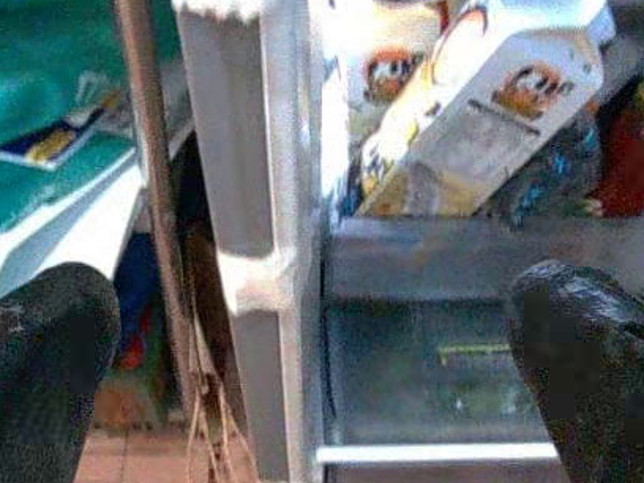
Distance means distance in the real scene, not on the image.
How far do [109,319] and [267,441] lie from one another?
0.32 meters

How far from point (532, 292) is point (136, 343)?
2.000 feet

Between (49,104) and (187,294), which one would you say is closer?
(49,104)

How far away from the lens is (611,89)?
41.0cm

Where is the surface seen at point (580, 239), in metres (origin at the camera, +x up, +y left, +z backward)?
(0.001, -0.178, -0.456)

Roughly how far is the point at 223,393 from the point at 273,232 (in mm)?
508

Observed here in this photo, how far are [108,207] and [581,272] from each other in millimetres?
419

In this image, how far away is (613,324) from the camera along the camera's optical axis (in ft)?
0.26

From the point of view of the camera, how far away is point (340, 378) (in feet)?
1.61

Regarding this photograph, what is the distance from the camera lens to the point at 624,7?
391mm

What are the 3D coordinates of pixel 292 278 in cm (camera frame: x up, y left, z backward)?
(-1.6, 1.2, -26.3)

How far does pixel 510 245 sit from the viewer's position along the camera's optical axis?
0.45m

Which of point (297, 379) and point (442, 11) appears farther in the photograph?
point (442, 11)

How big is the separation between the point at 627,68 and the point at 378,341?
0.26m

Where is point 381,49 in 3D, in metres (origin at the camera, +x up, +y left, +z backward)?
(0.126, -0.038, -0.429)

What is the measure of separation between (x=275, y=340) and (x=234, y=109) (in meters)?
0.13

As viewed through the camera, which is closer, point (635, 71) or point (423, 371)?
point (635, 71)

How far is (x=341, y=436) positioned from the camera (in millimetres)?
458

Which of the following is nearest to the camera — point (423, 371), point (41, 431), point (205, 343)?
point (41, 431)

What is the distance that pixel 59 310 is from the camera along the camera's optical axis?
0.08 m

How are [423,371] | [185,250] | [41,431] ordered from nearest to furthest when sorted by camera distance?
[41,431] → [423,371] → [185,250]

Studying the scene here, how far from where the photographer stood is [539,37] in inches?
13.44

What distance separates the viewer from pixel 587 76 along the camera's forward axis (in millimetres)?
357
